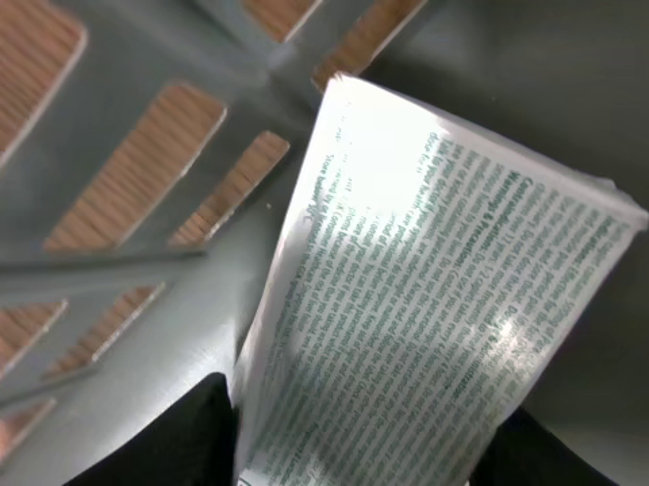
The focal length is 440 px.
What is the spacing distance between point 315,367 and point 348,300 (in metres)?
0.013

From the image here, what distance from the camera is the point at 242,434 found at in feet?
0.271

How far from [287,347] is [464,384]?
30mm

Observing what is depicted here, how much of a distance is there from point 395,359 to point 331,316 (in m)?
0.012

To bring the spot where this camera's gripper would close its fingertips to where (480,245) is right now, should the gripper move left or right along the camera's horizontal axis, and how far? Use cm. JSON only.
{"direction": "right", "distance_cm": 1.8}

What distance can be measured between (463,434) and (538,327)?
21 mm

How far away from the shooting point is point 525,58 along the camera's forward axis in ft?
0.280

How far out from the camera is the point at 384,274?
0.227 ft

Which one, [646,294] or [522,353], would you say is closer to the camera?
[522,353]

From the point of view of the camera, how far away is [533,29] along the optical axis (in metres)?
0.084

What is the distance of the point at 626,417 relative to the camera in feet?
0.292

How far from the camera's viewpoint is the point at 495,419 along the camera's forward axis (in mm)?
71

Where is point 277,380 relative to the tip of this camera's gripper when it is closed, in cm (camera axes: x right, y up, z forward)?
(-1.4, 1.0, -1.9)

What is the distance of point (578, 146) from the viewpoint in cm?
8.5

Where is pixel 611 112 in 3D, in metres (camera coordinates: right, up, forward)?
(0.057, 0.026, 0.083)

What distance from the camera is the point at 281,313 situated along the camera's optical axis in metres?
0.075

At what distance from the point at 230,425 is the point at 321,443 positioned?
0.65 inches

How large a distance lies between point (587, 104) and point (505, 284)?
0.047 meters

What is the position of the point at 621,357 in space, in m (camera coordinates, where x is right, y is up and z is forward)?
(0.063, -0.024, 0.088)

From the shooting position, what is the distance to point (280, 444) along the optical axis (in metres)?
0.077

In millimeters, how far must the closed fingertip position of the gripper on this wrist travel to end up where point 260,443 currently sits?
24

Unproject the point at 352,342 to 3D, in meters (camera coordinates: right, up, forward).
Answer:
(0.005, -0.016, 0.071)

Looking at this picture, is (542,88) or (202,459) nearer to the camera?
(202,459)
